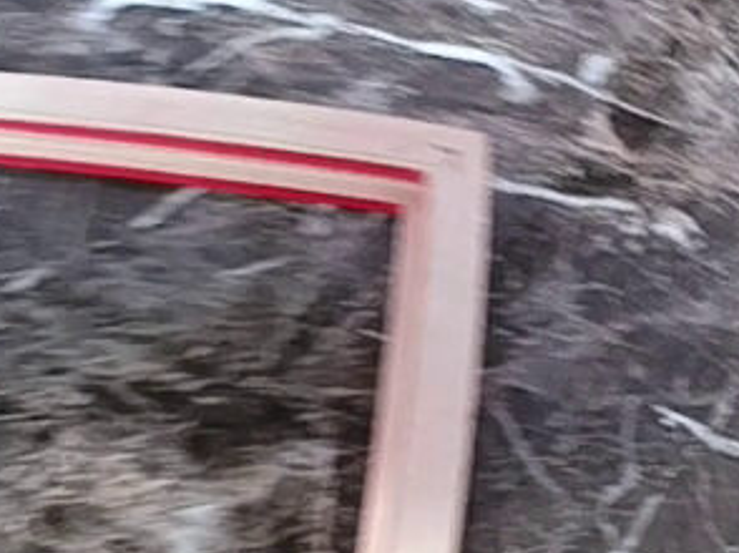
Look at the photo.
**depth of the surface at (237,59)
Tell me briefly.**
Maybe 25.3 centimetres.

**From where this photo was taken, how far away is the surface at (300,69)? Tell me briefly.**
That's 25.4 centimetres.

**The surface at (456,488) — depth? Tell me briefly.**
It's roughly 21.7 centimetres from the lens.

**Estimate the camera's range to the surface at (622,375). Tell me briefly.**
The depth is 23.7 centimetres.

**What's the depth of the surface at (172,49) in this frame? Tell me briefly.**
That's 25.1 centimetres.

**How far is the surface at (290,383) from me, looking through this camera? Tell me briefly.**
Depth: 22.4 centimetres.

